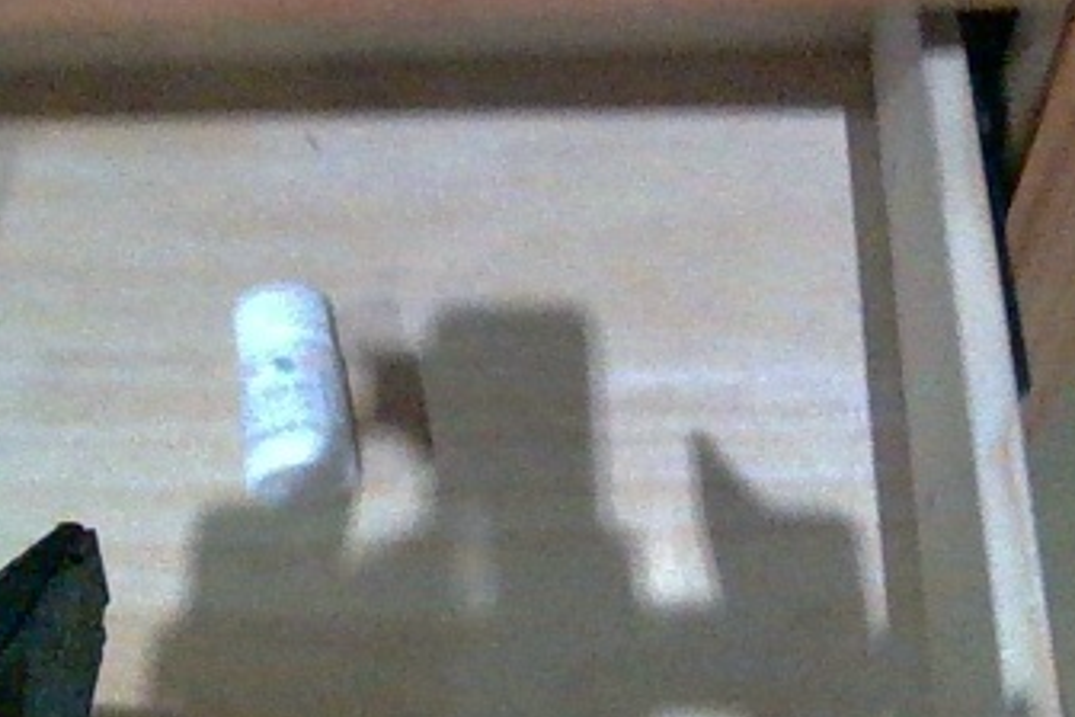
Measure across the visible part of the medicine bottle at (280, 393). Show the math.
Real span ≈ 2.7 cm
Endpoints: (241, 398), (346, 386)
Apparent span = sqrt((346 - 241)^2 + (398 - 386)^2) = 106 px
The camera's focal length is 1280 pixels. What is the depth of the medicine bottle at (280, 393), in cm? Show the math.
Distance = focal length * real span / apparent span = 1280 * 2.7 / 106 = 32.6 cm
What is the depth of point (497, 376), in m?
0.37
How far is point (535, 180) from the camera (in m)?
0.40
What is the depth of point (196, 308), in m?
0.39
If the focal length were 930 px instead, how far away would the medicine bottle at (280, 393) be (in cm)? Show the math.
Distance = focal length * real span / apparent span = 930 * 2.7 / 106 = 23.7 cm
